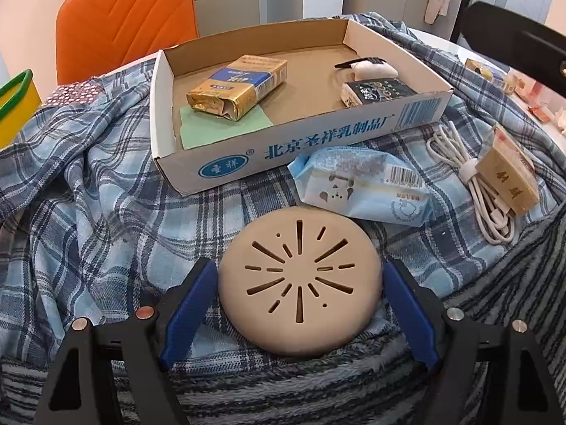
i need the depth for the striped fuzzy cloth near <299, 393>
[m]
0.066 m.

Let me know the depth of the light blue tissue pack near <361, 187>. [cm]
The camera is 13.4 cm from the light blue tissue pack near <361, 187>.

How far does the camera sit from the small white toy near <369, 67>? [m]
I'd say 0.212 m.

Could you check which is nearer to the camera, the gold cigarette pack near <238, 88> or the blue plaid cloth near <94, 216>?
The blue plaid cloth.

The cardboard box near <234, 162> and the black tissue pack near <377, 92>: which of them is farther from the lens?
The black tissue pack, it's more distant.

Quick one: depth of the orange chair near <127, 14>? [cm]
The camera is 29.2 cm from the orange chair near <127, 14>.

